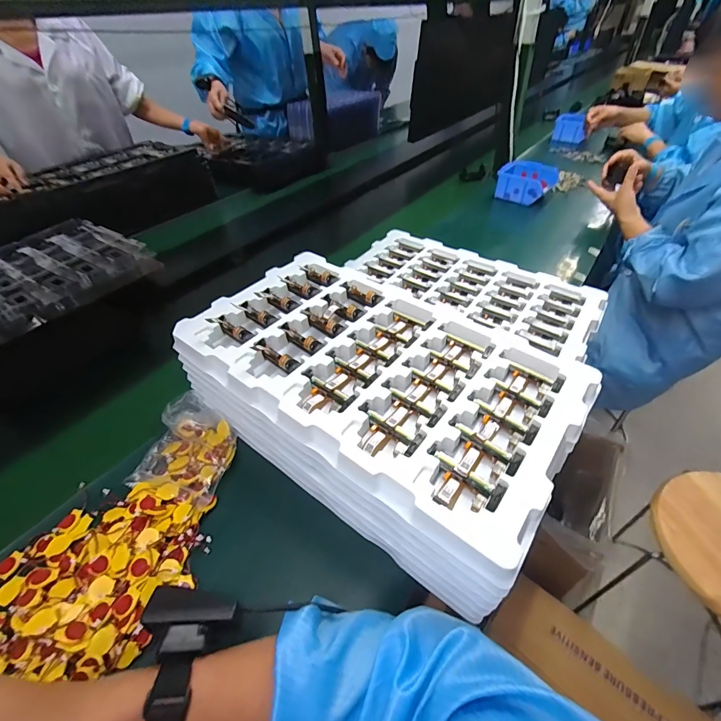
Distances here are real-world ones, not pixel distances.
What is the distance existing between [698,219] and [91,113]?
1.493 m

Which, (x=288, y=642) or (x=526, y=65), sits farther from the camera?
(x=526, y=65)

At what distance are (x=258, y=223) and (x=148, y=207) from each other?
307mm

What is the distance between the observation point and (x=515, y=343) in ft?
1.396

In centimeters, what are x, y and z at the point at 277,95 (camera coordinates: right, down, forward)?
(-32.4, -103.5, 145.3)

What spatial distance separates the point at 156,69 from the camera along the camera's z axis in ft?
3.797

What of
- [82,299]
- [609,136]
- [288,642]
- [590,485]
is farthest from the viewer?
[609,136]

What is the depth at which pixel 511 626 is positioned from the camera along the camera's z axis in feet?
2.432

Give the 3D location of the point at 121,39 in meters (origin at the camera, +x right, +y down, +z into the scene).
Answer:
(-0.669, -0.897, 1.041)

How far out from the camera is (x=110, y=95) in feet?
3.502

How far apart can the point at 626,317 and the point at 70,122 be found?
1.529m

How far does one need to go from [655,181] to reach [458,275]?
69.3cm

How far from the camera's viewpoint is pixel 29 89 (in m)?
0.915

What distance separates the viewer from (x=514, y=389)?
0.389 m

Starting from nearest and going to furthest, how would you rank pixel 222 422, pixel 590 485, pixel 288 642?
pixel 288 642
pixel 222 422
pixel 590 485

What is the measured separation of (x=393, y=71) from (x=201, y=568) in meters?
2.806

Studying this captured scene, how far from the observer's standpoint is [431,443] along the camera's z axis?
1.085ft

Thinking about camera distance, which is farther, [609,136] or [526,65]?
[609,136]

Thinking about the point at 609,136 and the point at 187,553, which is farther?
the point at 609,136

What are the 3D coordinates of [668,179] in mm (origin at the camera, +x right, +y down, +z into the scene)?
(766, -449, 926)

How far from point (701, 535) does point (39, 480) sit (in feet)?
3.564

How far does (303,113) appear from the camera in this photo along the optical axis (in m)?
1.409

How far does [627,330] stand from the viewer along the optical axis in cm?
90.5
